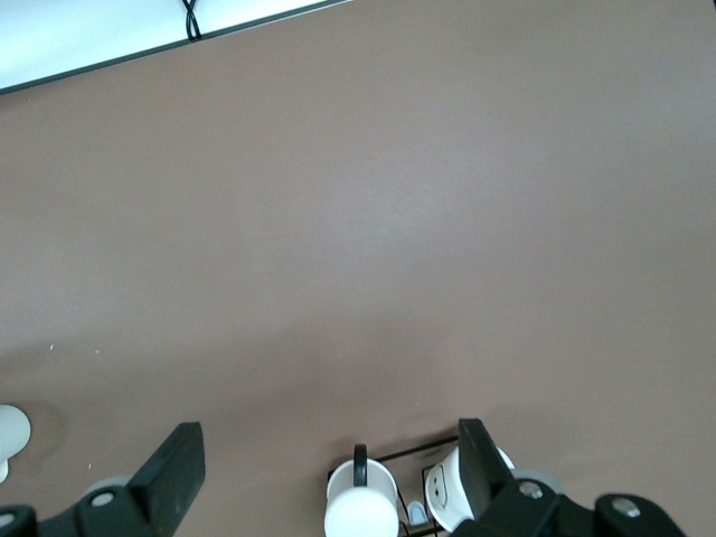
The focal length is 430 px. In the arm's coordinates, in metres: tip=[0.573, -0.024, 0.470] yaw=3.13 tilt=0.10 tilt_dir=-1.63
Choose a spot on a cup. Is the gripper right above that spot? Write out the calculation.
Cup: at (361, 492)
Where the gripper would land: (349, 306)
Offset right in the image ≈ 0.012 m
Offset up in the image ≈ -0.208 m
Image right, in the arm's axes = (cos(yaw), sin(yaw)) = (cos(3.13), sin(3.13)) = (-1.000, 0.012)
Image up, in the arm's axes = (-sin(yaw), cos(yaw)) = (-0.012, -1.000)
Move = offset right × image right + offset up × image up = 0.012 × (-1.000, 0.012) + (-0.208) × (-0.012, -1.000) = (-0.010, 0.208) m
Goal = tip + move = (0.573, -0.024) + (-0.010, 0.208) = (0.563, 0.184) m
Length of the move = √((-0.010)² + 0.208²) = 0.208 m
Lined up (within 0.02 m)? 0.208 ≥ 0.02, so no
